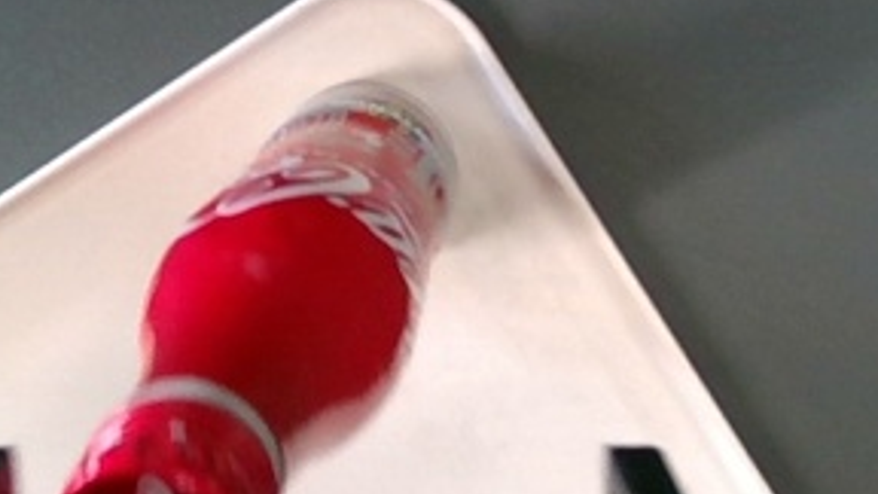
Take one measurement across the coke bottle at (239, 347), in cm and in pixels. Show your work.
True size ≈ 4.0 cm
Edge pixels: (153, 282), (341, 423)
Apparent size = √((341 - 153)² + (423 - 282)²) = 235 px
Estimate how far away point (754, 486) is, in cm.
33.0
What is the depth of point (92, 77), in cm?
33.5
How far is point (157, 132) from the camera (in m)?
0.334
